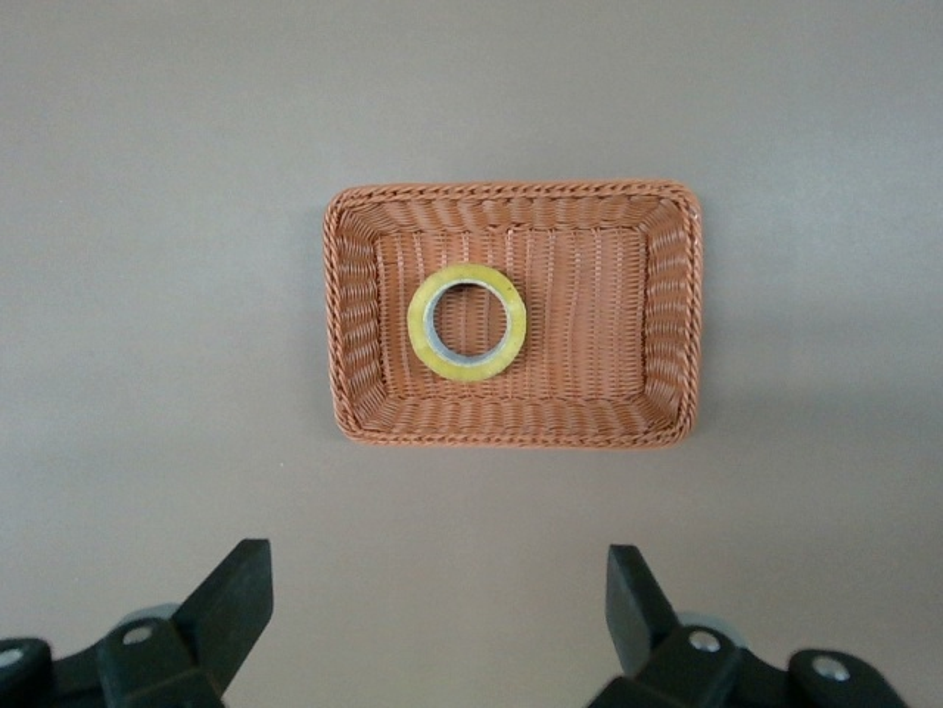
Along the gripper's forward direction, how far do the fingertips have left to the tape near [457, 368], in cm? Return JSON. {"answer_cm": 38.9}
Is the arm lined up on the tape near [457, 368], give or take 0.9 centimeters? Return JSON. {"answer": false}
